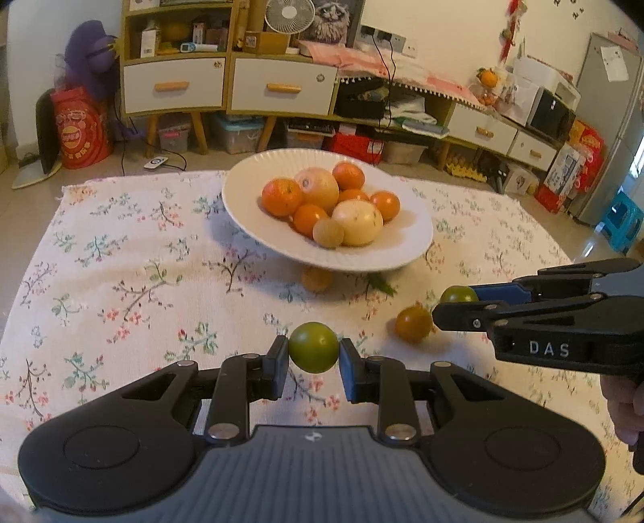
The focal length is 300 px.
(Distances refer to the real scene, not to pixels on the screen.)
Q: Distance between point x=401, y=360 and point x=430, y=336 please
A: approximately 1.5 inches
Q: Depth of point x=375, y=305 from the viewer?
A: approximately 9.9 inches
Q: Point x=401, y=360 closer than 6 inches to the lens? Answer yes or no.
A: no
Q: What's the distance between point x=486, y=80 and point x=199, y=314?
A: approximately 65.9 inches
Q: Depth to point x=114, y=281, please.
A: approximately 8.2 inches
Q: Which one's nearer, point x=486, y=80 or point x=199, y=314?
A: point x=199, y=314
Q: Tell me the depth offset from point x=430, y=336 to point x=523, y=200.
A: approximately 46.3 inches
